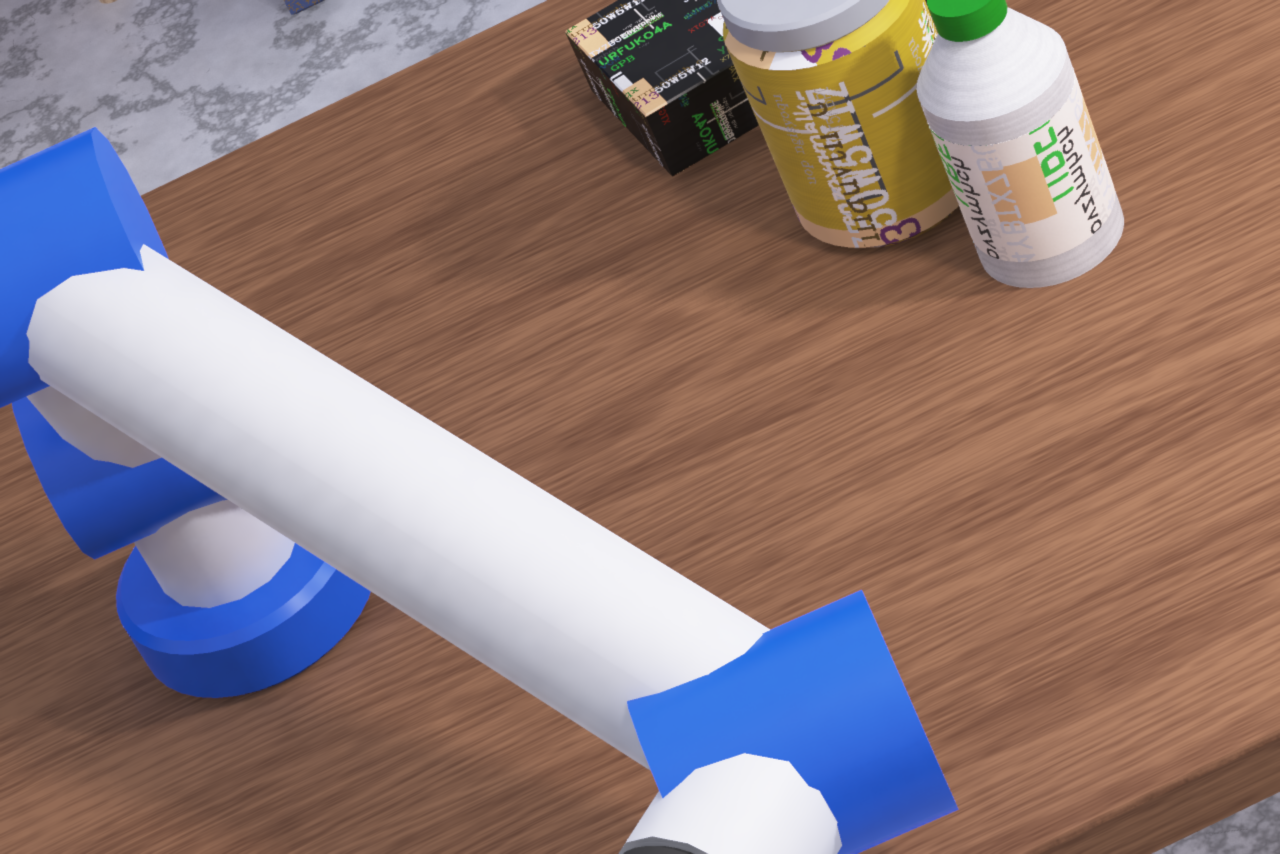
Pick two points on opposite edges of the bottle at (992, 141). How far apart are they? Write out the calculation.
Physical size ≈ 6.2 cm
Edge pixels: (942, 159), (1086, 109)
Apparent size = √((1086 - 942)² + (159 - 109)²) = 152 px
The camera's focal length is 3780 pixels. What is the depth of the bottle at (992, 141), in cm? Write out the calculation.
Depth = focal length × physical size / apparent size = 3780 × 6.2 / 152 = 154.2 cm
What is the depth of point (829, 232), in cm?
163.4
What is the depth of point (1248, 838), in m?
2.17
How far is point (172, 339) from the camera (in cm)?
135.7
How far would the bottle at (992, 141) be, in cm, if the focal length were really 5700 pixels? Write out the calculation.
Depth = focal length × physical size / apparent size = 5700 × 6.2 / 152 = 232.5 cm
